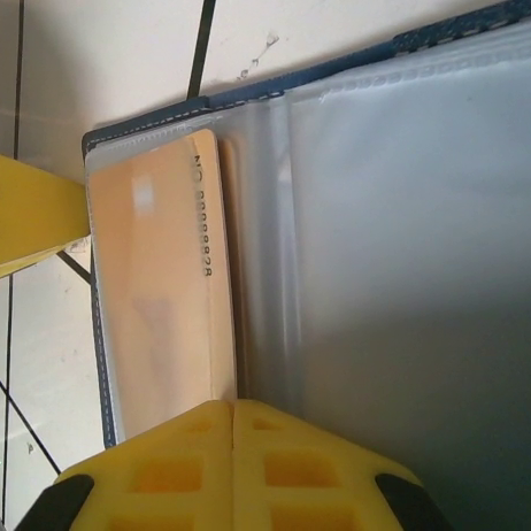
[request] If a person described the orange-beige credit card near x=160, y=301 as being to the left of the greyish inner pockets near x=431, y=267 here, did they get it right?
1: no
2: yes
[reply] 2
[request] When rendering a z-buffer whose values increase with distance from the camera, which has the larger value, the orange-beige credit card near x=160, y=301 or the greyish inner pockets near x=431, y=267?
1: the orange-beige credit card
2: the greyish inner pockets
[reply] 1
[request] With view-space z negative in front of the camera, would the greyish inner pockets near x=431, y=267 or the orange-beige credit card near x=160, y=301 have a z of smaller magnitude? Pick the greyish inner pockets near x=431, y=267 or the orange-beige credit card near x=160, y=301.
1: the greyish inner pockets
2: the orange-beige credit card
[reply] 1
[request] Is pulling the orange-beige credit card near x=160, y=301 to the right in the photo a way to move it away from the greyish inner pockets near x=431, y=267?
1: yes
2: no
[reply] 2
